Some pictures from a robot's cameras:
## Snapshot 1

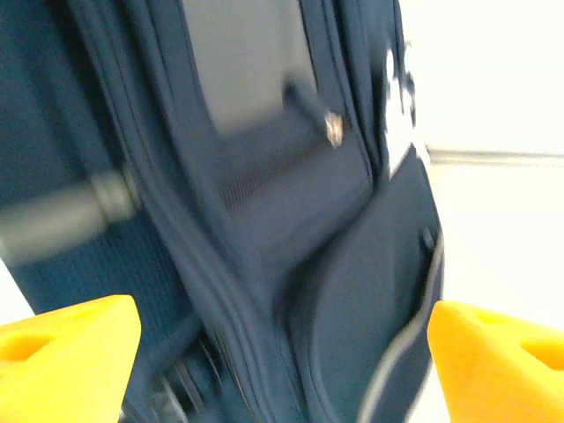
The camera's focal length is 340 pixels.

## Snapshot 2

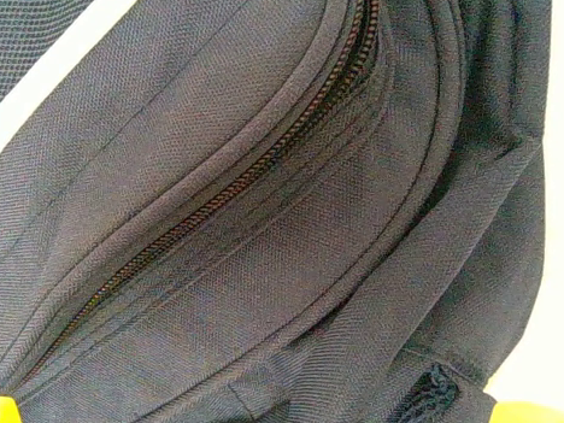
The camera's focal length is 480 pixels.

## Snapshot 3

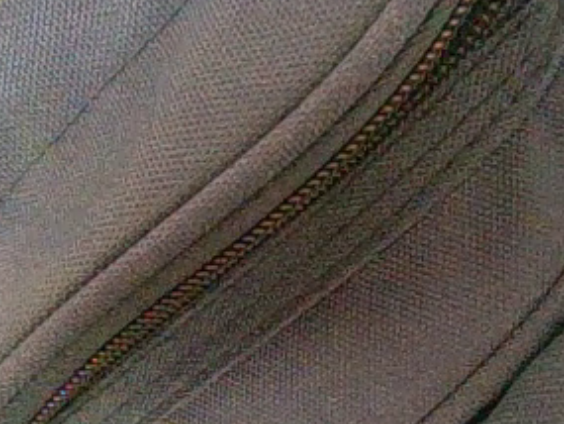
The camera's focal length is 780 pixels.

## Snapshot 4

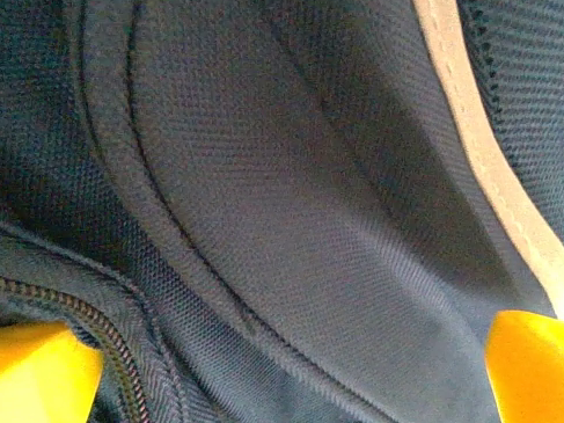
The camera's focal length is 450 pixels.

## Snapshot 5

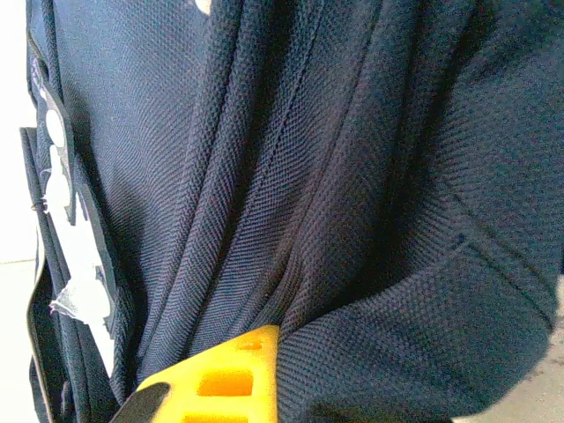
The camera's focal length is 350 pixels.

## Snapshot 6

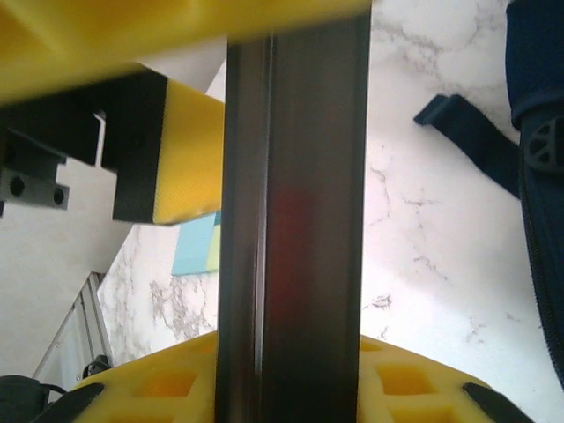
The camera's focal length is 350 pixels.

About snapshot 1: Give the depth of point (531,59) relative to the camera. About 414 millimeters
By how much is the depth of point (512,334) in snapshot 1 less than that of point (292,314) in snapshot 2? 56 millimeters
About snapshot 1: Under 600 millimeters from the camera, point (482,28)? Yes
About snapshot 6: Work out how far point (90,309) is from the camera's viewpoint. About 577 millimeters
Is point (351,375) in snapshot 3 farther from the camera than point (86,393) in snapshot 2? No
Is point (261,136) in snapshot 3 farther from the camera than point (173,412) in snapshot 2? No
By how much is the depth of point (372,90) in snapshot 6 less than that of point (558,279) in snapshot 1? 271 millimeters
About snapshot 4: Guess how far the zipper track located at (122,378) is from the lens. About 91 millimeters
